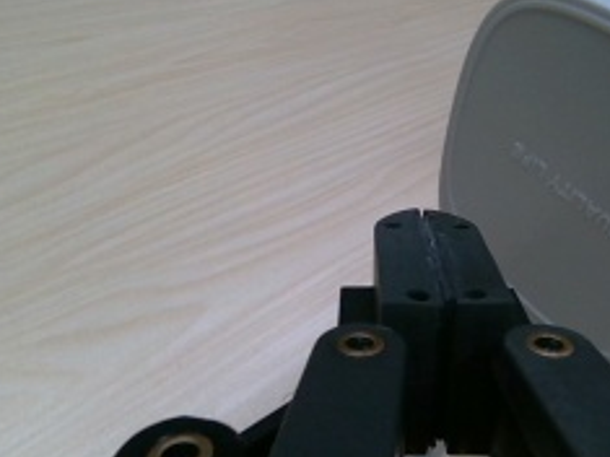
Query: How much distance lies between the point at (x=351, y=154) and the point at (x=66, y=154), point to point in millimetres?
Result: 159 mm
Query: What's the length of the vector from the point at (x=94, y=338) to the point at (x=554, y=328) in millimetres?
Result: 217 mm
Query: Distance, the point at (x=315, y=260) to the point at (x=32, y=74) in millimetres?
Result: 229 mm
